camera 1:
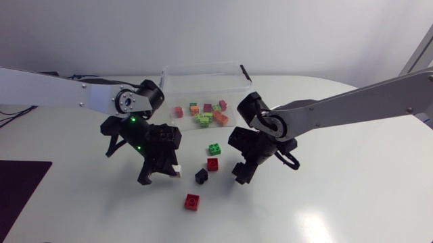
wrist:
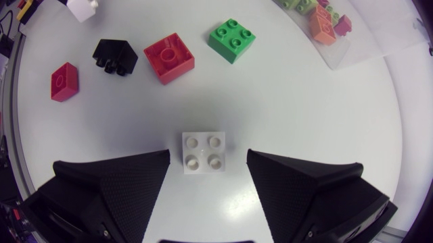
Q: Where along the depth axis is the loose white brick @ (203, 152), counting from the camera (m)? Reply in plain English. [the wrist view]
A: About 0.109 meters from the camera.
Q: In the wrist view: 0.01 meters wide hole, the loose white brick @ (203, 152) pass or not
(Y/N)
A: N
